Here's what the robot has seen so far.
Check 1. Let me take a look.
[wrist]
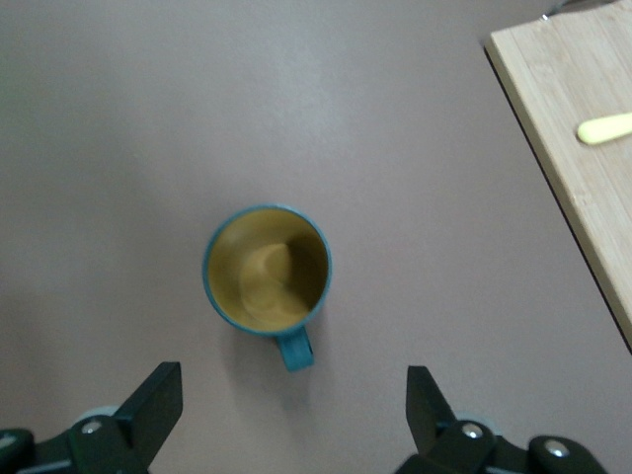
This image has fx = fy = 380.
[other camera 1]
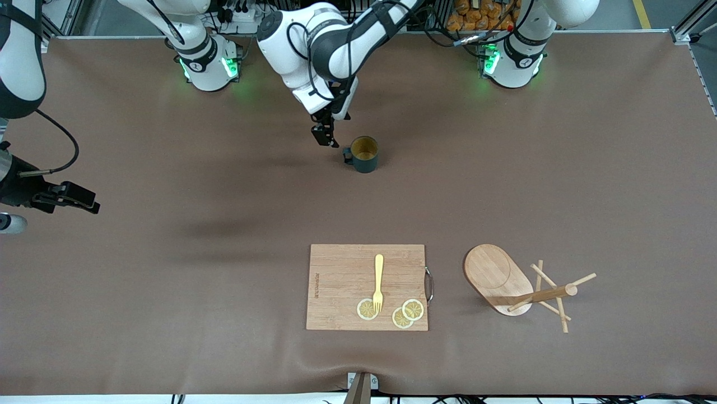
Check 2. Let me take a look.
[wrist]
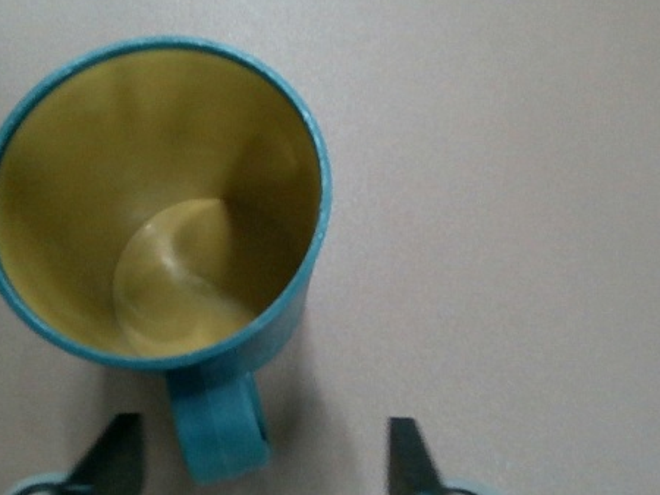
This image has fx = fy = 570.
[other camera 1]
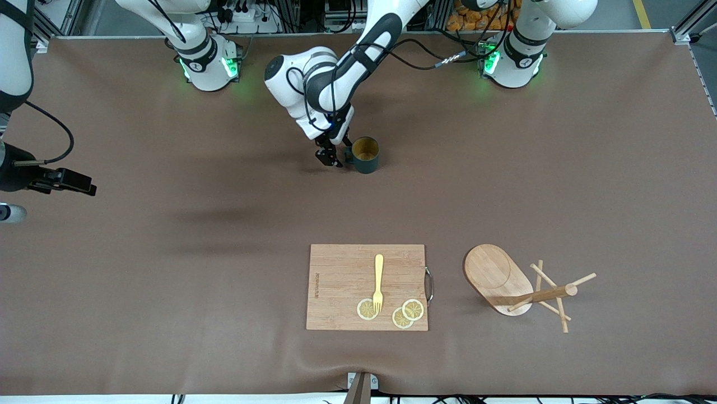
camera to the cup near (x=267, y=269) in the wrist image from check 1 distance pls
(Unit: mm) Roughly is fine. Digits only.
330
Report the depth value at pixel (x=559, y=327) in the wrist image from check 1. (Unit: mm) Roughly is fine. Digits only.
326
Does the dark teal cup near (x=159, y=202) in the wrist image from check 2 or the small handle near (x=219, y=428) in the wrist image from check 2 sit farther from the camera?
dark teal cup
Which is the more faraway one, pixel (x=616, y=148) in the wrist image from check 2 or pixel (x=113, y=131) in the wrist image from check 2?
pixel (x=616, y=148) in the wrist image from check 2
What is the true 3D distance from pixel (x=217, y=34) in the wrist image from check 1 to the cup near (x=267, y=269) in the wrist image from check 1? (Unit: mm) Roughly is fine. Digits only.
251
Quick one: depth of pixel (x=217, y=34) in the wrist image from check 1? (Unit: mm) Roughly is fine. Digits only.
389
